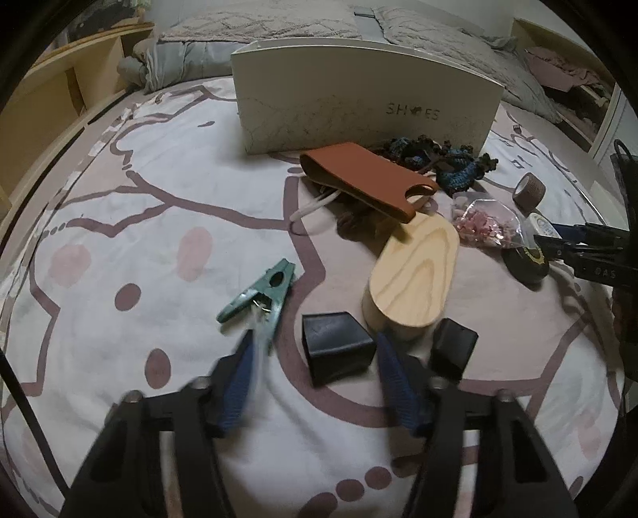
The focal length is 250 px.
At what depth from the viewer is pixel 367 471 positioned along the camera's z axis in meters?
0.08

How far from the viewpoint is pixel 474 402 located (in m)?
0.06

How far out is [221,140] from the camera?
0.25 m

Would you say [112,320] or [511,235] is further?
[511,235]

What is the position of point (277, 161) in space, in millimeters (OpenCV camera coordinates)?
(-38, -108, 220)

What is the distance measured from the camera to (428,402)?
6.3cm

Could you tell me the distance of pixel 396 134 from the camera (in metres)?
0.23

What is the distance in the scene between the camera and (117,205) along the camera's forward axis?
17.4 cm

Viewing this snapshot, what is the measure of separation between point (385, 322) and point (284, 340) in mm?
51

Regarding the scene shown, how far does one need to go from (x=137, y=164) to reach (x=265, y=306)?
0.25m

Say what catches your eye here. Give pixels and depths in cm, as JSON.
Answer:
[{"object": "green clip", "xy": [259, 295], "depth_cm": 12.8}]

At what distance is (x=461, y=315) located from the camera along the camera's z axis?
0.434 ft

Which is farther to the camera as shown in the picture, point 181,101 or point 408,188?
point 181,101

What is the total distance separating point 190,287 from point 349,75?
8.75 inches

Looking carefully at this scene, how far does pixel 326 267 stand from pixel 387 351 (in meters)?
0.07

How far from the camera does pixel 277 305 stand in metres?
0.12

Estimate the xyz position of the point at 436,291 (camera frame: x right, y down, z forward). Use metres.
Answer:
(0.064, 0.010, 0.119)

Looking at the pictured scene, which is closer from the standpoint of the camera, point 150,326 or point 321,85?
point 150,326
